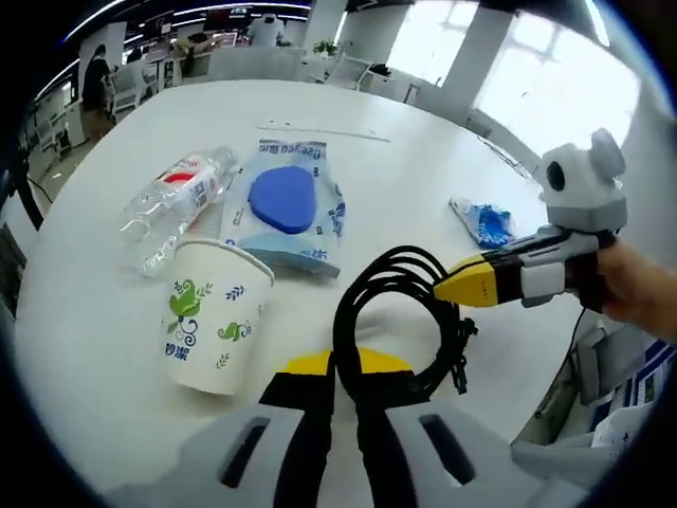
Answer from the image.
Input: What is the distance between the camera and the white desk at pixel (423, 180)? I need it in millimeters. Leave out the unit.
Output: 378
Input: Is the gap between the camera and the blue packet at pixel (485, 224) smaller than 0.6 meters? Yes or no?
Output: yes
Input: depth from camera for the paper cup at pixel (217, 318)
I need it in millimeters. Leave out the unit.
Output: 98
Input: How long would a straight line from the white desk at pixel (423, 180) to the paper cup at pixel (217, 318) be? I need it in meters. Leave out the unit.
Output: 0.387
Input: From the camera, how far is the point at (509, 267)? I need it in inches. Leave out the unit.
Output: 4.5
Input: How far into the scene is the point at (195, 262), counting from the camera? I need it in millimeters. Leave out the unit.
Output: 104
